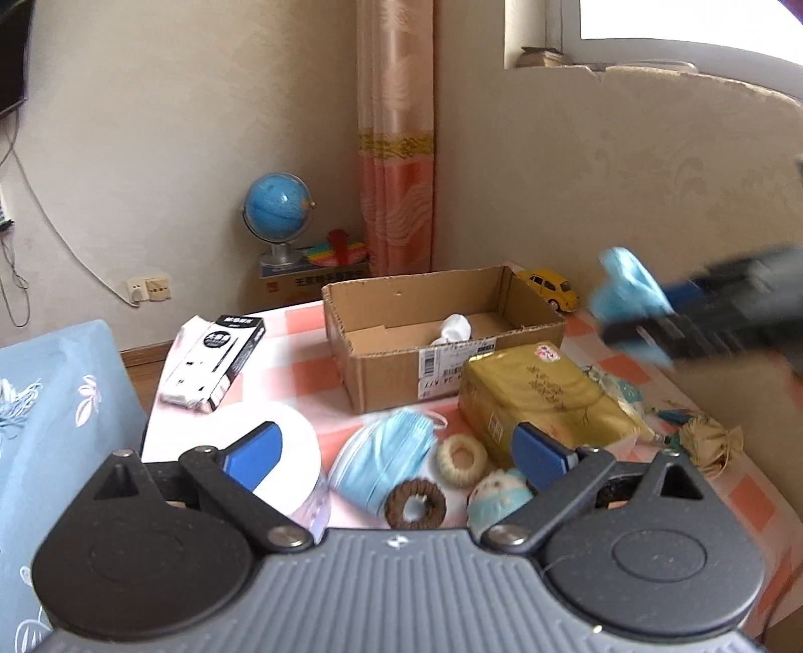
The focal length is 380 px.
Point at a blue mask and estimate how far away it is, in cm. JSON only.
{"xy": [386, 454], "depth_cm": 26.4}
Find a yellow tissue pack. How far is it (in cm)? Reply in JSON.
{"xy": [531, 384], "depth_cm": 28.1}
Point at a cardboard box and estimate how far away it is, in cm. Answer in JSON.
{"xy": [383, 325], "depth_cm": 44.2}
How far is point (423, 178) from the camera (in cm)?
87.5
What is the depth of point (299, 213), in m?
1.03
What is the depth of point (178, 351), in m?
0.42
